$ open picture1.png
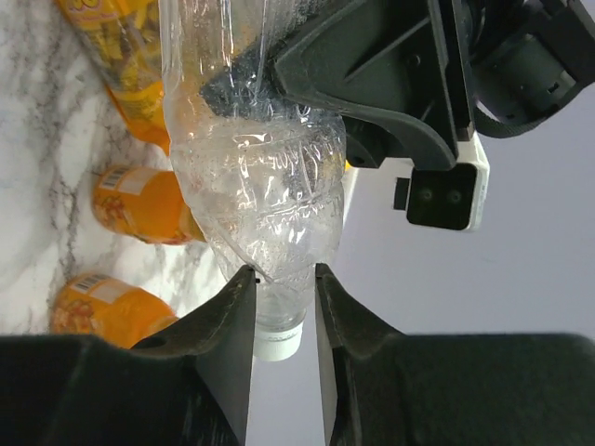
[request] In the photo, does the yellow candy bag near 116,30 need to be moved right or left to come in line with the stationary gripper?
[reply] right
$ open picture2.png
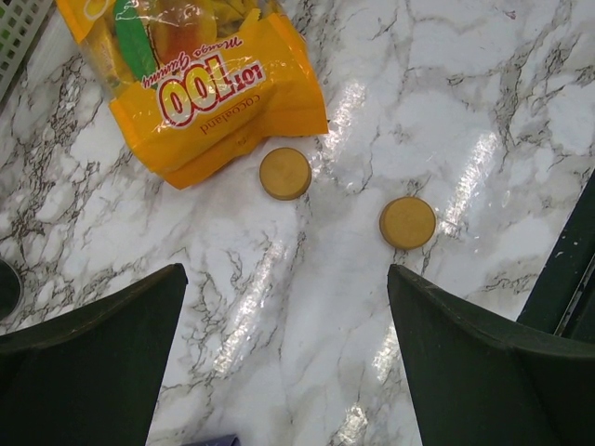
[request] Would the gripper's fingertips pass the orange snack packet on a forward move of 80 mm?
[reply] No.
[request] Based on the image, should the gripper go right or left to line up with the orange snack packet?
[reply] left
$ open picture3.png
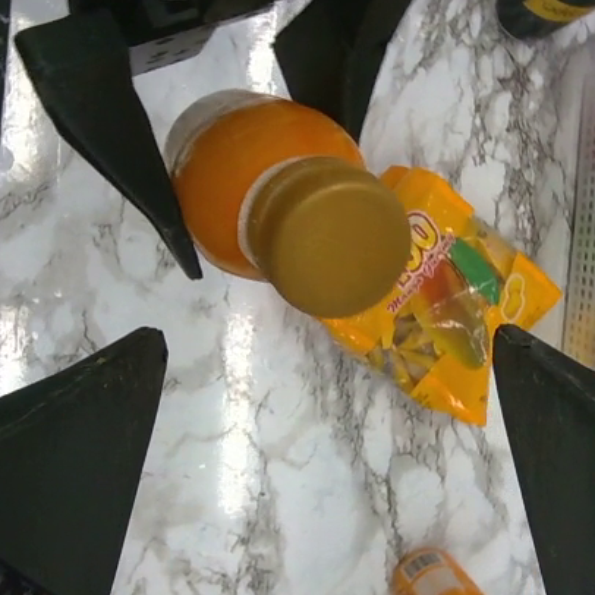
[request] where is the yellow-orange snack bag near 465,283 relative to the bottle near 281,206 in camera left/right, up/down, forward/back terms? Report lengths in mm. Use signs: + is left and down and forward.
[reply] (-97, 28, 256)
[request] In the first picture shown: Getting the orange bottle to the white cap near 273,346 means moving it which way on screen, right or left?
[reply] right
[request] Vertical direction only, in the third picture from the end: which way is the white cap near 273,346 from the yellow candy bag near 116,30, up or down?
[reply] down
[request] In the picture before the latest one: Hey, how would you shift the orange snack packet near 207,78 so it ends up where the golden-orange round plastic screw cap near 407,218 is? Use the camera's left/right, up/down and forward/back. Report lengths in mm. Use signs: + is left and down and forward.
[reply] (-137, 85, 48)
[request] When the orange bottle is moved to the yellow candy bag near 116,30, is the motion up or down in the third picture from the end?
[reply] up
